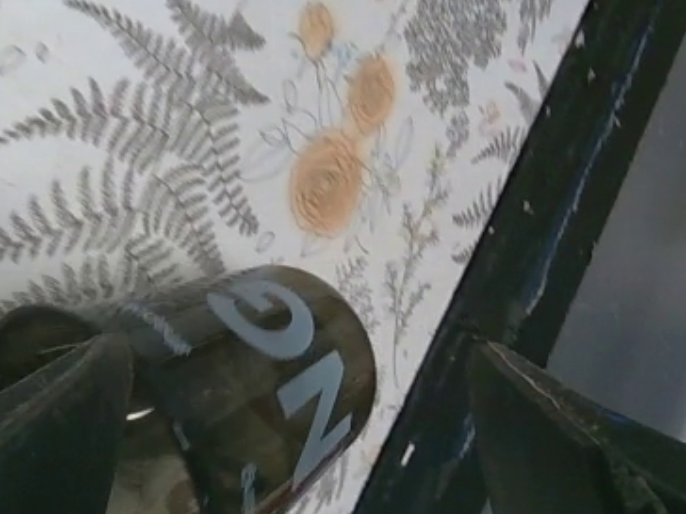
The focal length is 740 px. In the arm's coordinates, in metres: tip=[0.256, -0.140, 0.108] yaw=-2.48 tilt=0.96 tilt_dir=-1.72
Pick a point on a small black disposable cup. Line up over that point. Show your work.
Small black disposable cup: at (255, 360)
Spot straight below the gripper: (170, 308)
Error right in the image ≈ 0.012 m
Error up in the image ≈ -0.013 m
Image right, in the arm's axes = (cos(yaw), sin(yaw)) = (cos(-2.48), sin(-2.48)) = (-0.789, -0.614)
Image up, in the arm's axes = (-sin(yaw), cos(yaw)) = (0.614, -0.789)
Move = error right · image right + error up · image up = 0.012 · (-0.789, -0.614) + (-0.013) · (0.614, -0.789) = (-0.017, 0.003) m
Target = tip + move = (0.256, -0.140) + (-0.017, 0.003) = (0.239, -0.137) m
Length of the move = √((-0.017)² + 0.003²) = 0.017 m
Lined up before the move (within 0.02 m)? 0.017 < 0.02, so yes
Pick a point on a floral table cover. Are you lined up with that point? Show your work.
Floral table cover: at (49, 55)
Spot straight below the gripper: (170, 308)
Error right in the image ≈ 0.000 m
Error up in the image ≈ 0.058 m
Image right, in the arm's axes = (cos(yaw), sin(yaw)) = (cos(-2.48), sin(-2.48)) = (-0.789, -0.614)
Image up, in the arm's axes = (-sin(yaw), cos(yaw)) = (0.614, -0.789)
Move = error right · image right + error up · image up = 0.000 · (-0.789, -0.614) + 0.058 · (0.614, -0.789) = (0.036, -0.046) m
Target = tip + move = (0.256, -0.140) + (0.036, -0.046) = (0.292, -0.186) m
Length of the move = √(0.036² + (-0.046)²) = 0.058 m
Lined up (within 0.02 m)? 0.058 ≥ 0.02, so no
